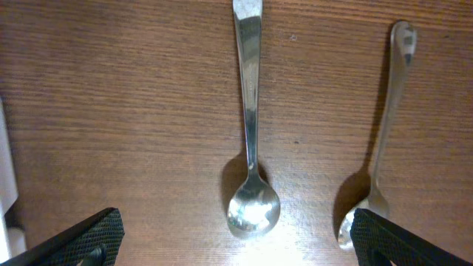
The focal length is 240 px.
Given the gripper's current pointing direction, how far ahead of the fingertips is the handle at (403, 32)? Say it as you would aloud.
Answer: One hundred fourteen millimetres.
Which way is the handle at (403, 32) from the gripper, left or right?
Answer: Right.
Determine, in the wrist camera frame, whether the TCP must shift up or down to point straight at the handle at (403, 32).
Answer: Up.
